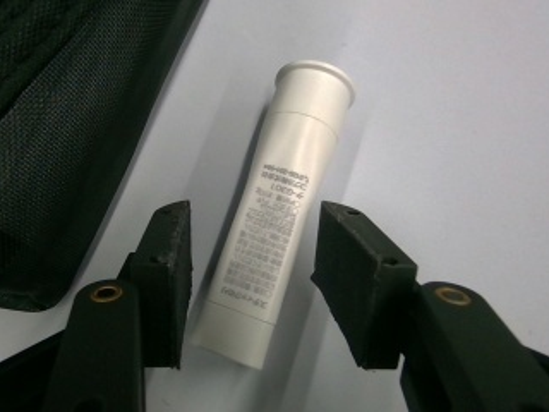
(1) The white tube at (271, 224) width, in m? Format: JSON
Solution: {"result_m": 0.019}
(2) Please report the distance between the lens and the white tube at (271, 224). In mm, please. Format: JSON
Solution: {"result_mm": 103}
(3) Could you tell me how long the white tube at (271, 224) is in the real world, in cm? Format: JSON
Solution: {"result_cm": 9.0}
